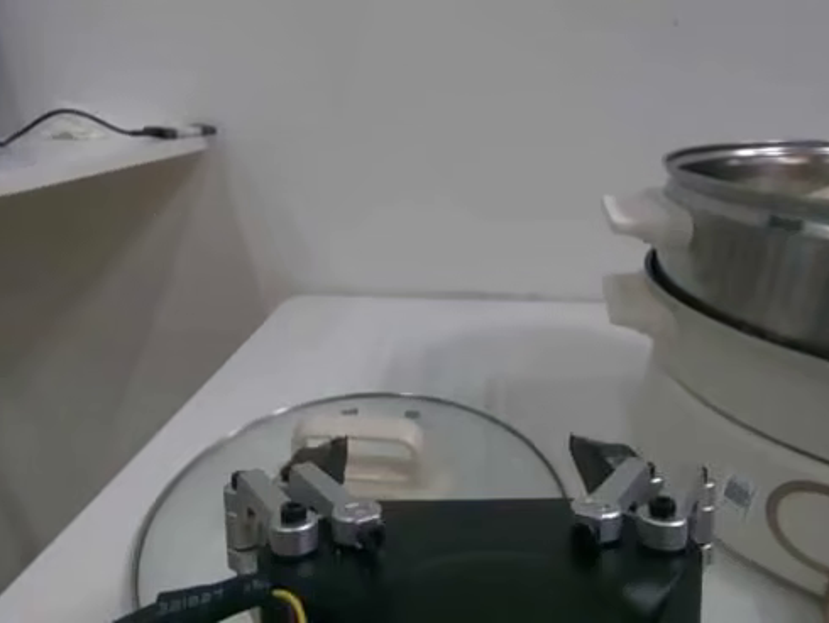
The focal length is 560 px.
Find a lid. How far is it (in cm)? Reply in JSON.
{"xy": [398, 464], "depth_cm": 35.6}
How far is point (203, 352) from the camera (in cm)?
82.6
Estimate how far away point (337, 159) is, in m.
0.692
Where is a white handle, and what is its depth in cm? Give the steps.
Location: (647, 217)
Edge pixels: (609, 222), (688, 216)
Size in pixels = sqrt((688 - 609)^2 + (222 - 216)^2) = 79 px
True size ≈ 4.4 cm
Distance = focal length * true size / size in pixels = 560 * 4.4 / 79 = 31.2 cm
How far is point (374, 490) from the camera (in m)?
0.358
